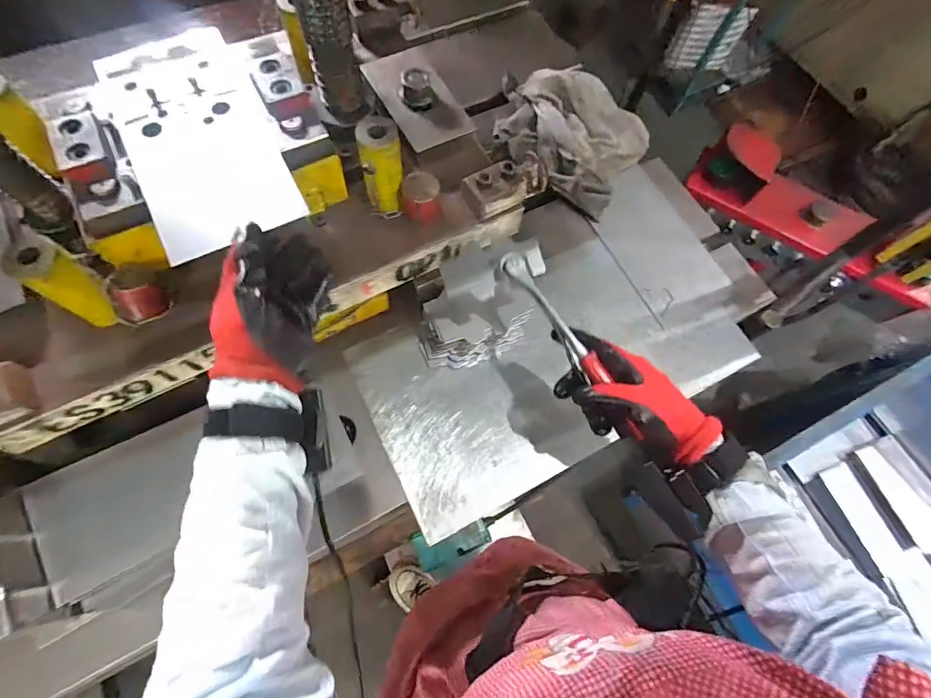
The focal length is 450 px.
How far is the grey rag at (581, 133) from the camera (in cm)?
68.8
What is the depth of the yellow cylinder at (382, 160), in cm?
46.1
